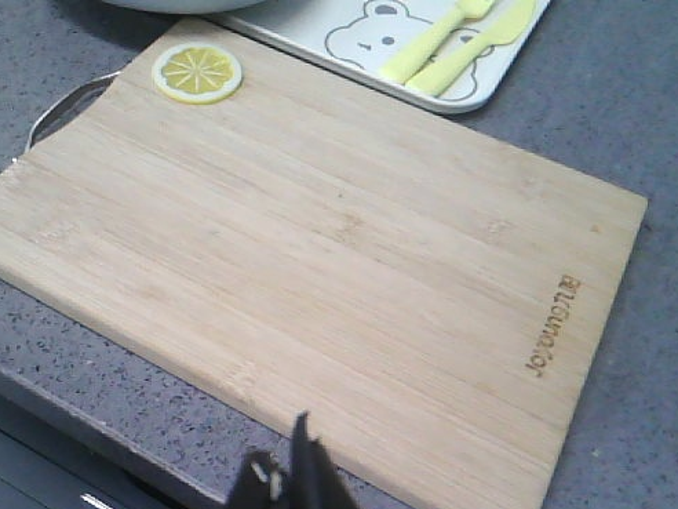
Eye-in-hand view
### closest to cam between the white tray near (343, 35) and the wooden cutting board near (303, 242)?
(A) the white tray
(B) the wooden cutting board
(B)

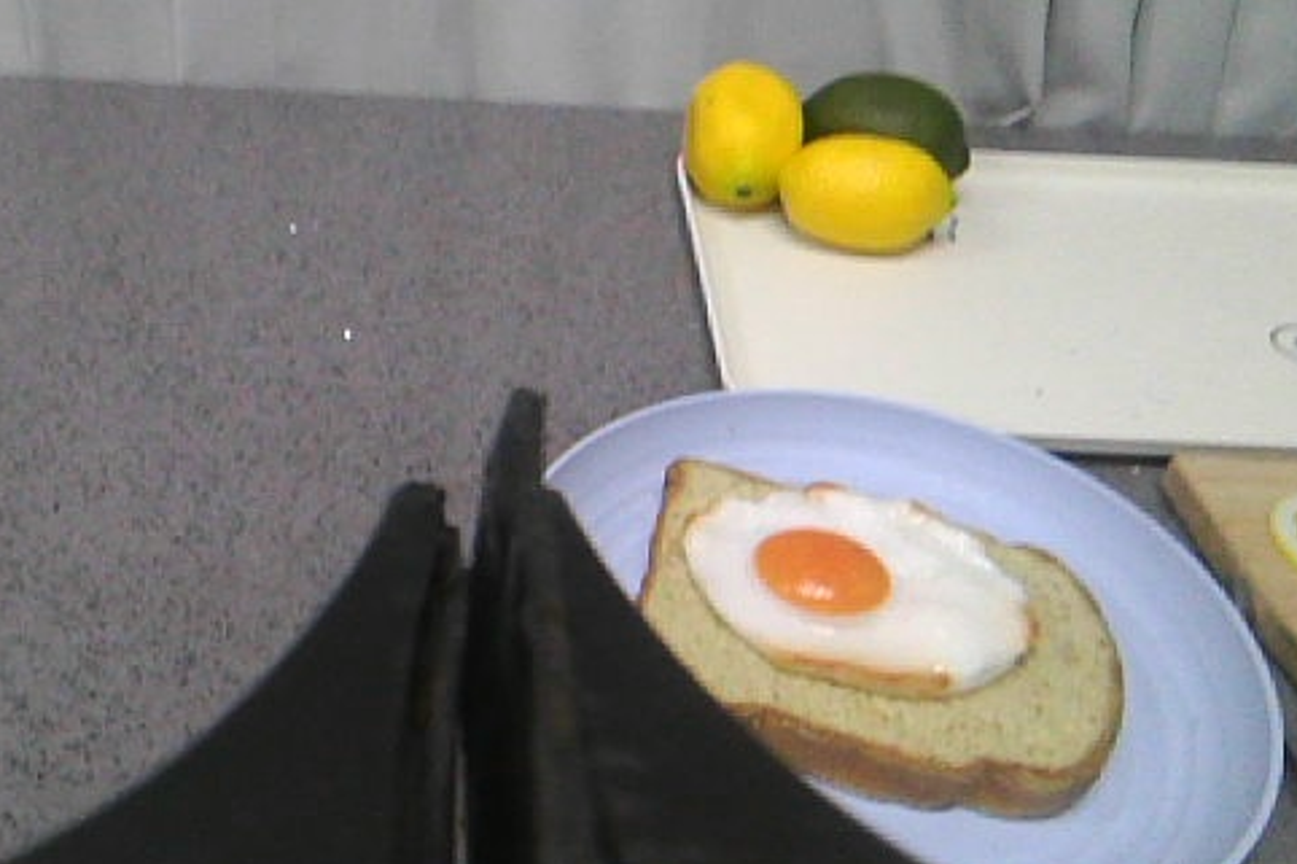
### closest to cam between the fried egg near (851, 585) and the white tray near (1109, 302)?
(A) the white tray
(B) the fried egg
(B)

